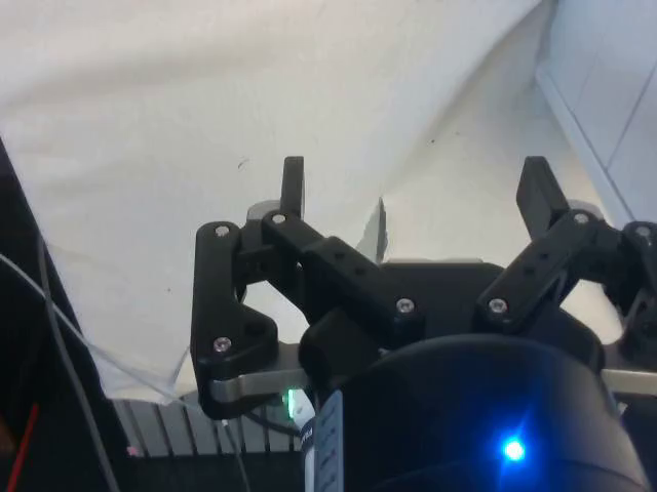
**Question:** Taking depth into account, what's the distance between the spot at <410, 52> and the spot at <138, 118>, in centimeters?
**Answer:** 26.3

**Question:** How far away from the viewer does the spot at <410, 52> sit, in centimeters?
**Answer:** 55.6

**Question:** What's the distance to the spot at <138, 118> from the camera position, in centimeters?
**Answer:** 60.2

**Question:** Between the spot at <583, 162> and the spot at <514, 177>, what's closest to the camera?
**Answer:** spot at <583, 162>

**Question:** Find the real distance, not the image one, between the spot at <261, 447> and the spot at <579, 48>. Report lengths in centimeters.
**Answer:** 79.8

